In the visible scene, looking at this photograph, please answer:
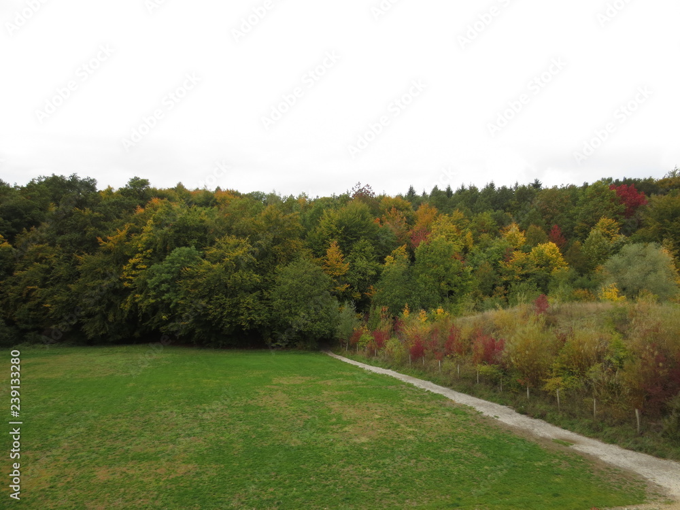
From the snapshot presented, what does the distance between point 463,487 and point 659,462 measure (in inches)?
292

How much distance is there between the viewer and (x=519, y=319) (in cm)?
2498

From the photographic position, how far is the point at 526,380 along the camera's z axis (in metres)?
20.0

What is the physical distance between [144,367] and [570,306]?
31391mm

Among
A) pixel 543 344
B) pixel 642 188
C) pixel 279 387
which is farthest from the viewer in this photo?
pixel 642 188

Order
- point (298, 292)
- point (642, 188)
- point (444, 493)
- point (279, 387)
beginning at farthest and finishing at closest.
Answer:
1. point (642, 188)
2. point (298, 292)
3. point (279, 387)
4. point (444, 493)

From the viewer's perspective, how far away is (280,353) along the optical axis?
1565 inches

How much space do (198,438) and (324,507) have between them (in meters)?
6.89

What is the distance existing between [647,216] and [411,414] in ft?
180

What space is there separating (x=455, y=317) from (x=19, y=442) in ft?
103

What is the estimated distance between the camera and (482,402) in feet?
68.9

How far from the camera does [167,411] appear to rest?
1822 cm

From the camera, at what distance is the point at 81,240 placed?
47.1 meters

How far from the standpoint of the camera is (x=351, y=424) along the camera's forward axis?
1670 centimetres

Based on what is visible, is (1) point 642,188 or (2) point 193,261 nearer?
(2) point 193,261

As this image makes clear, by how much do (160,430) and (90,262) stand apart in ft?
115

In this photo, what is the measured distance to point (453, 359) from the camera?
25.9 m

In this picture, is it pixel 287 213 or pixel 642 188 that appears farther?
pixel 642 188

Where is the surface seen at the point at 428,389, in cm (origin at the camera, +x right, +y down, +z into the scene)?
(542, 820, 2367)

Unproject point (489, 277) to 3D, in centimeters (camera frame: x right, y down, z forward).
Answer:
(2029, 308, 5247)

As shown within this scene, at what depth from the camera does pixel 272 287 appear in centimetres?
4319

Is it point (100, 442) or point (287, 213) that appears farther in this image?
point (287, 213)

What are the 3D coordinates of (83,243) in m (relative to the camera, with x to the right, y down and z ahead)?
(-31.21, -1.45, 47.25)
